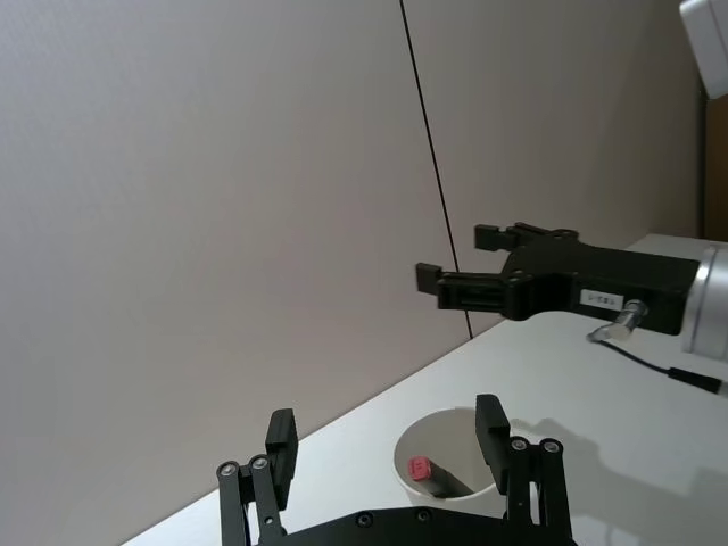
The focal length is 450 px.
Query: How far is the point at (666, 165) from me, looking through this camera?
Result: about 780 mm
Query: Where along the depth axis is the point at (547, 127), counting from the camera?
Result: about 620 mm
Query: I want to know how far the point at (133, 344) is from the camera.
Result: about 422 mm
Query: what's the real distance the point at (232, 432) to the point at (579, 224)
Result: about 578 mm
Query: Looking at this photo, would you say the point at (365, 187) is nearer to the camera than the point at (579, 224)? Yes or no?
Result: yes
